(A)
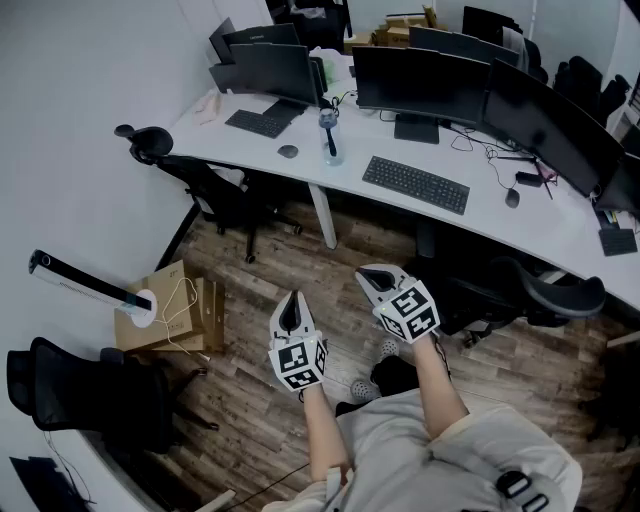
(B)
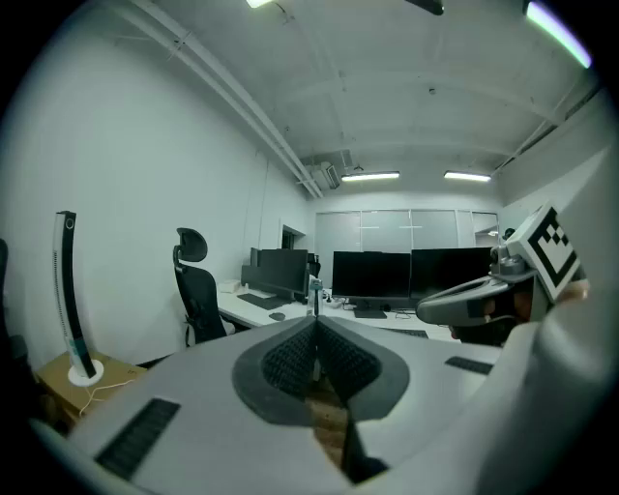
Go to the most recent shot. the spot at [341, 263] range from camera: 1.0 m
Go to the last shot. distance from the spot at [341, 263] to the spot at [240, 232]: 1.5 m
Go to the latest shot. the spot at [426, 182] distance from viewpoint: 3.0 m
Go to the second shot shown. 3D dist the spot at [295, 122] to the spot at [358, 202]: 2.4 m
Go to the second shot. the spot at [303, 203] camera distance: 3.9 m
